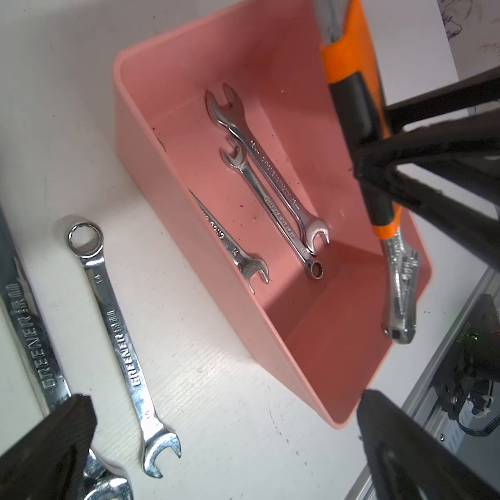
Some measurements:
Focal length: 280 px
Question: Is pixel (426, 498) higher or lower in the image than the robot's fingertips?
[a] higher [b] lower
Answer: b

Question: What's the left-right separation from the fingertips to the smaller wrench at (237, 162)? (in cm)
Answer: right by 0.7 cm

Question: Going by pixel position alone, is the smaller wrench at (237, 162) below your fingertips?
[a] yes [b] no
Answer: b

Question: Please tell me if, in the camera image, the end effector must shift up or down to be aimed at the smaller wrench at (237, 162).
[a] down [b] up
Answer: b

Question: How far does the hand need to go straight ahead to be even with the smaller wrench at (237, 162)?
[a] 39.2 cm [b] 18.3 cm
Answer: b

